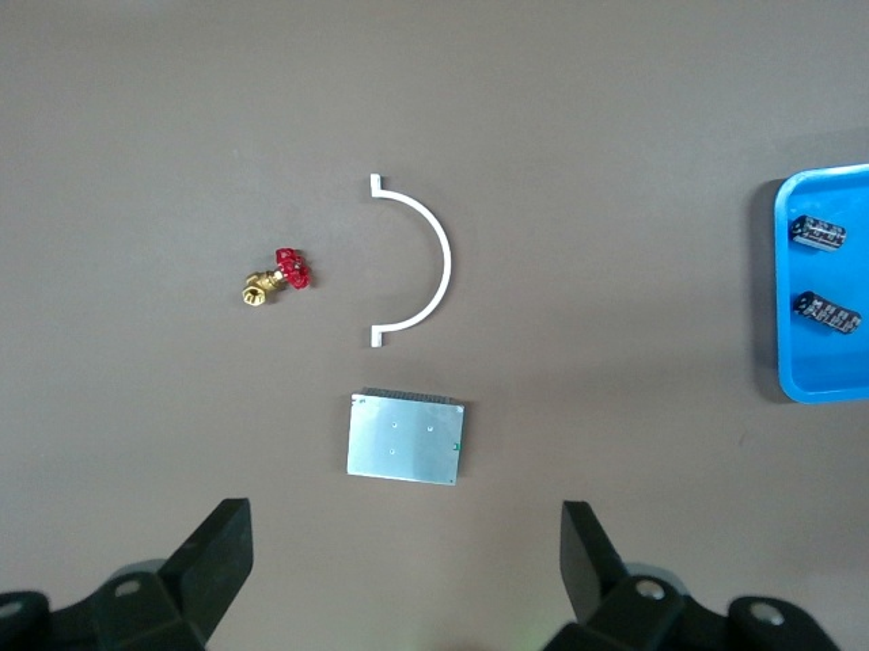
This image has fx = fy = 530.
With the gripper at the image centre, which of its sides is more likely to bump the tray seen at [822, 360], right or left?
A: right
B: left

A

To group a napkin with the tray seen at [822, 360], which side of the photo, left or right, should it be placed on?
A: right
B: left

A

